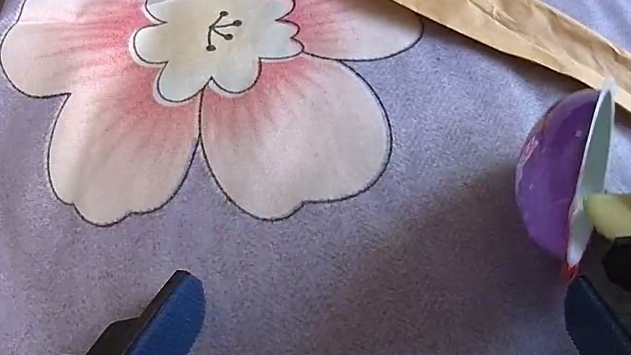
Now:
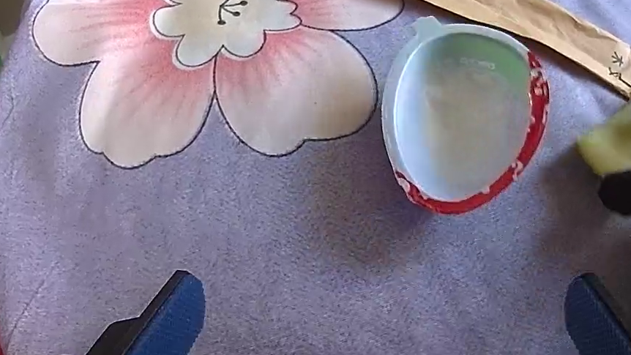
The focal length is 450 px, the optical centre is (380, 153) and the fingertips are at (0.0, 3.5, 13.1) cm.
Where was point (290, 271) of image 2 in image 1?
out of view
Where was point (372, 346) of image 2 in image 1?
out of view
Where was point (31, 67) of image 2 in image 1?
out of view
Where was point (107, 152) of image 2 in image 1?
[77, 204]
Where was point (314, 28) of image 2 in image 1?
[318, 57]
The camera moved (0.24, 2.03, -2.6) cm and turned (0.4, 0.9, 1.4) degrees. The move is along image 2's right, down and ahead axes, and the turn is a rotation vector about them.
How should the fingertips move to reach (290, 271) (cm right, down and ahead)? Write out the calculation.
Same point in image 1: out of view, so can't triangulate
Estimated depth ≈ 13.4 cm
Right of the camera = (x - centre x) × depth / focal length = (290 - 380) × 13.4 / 450 = -2.7 cm
Down from the camera = (y - centre y) × depth / focal length = (271 - 153) × 13.4 / 450 = 3.5 cm
Offset = (right, down, depth) - fingertips = (-2.7, 3.5, 13.4) - (0.0, 3.5, 13.1) = (-2.7, 0.0, 0.3) cm
Between the fingers? maybe
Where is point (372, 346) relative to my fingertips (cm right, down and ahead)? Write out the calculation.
Same point in image 1: out of view, so can't triangulate
Estimated depth ≈ 12.5 cm
Right of the camera ≈ -0.2 cm
Down from the camera ≈ 5.7 cm
Offset = (right, down, depth) - fingertips = (-0.2, 5.7, 12.5) - (0.0, 3.5, 13.1) = (-0.2, 2.2, -0.6) cm
Between the fingers? no
